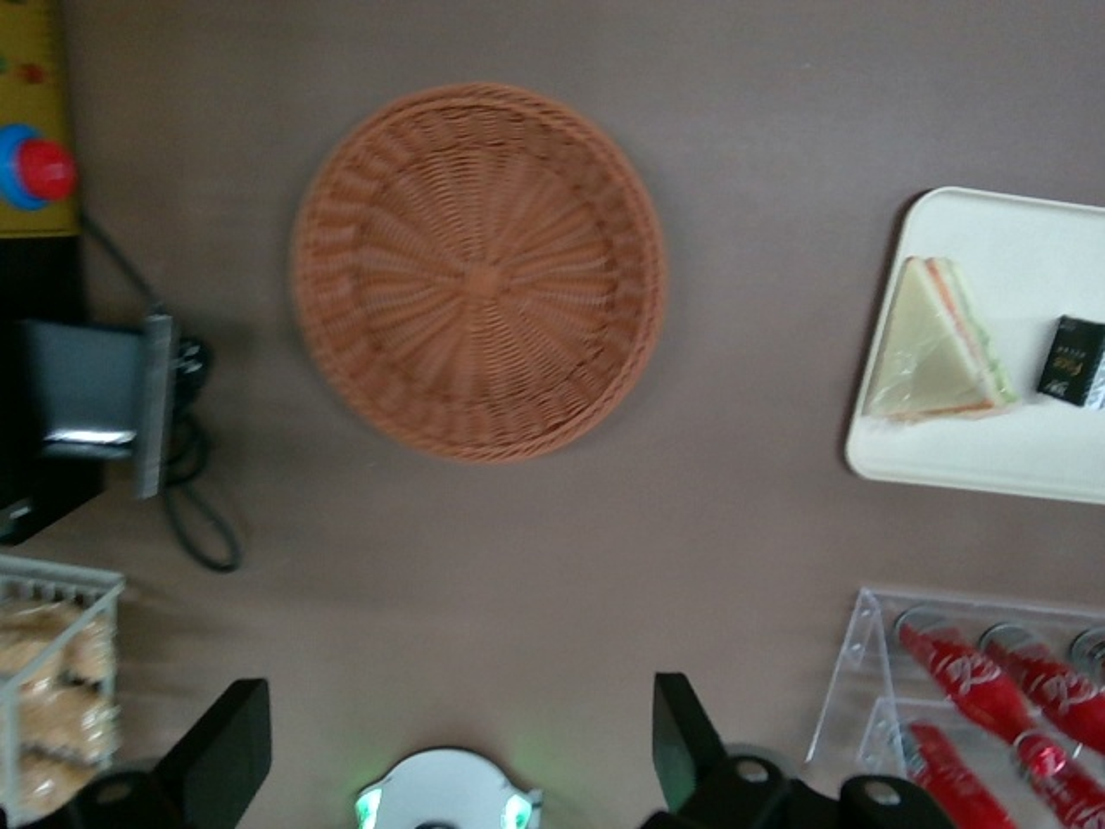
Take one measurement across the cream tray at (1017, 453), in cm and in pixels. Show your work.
Actual span ~ 27.1 cm
Edges: (972, 489), (1004, 195)
Span in pixels = sqrt((1004 - 972)**2 + (489 - 195)**2) = 296 px
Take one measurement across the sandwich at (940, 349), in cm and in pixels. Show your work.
Actual span ~ 14.2 cm
Edges: (940, 258), (940, 417)
Span in pixels = 417 - 258 = 159 px
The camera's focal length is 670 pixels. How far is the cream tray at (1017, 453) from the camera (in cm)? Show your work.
Distance from the camera = focal length * actual span / span in pixels = 670 * 27.1 / 296 = 61.3 cm
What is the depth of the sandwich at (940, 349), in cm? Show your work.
Distance from the camera = focal length * actual span / span in pixels = 670 * 14.2 / 159 = 59.8 cm
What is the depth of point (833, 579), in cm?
67.6
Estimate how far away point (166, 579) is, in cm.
65.7
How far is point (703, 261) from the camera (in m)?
0.580
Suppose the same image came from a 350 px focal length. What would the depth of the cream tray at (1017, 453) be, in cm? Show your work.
Distance from the camera = focal length * actual span / span in pixels = 350 * 27.1 / 296 = 32.0 cm
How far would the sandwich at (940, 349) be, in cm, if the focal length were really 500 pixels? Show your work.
Distance from the camera = focal length * actual span / span in pixels = 500 * 14.2 / 159 = 44.7 cm
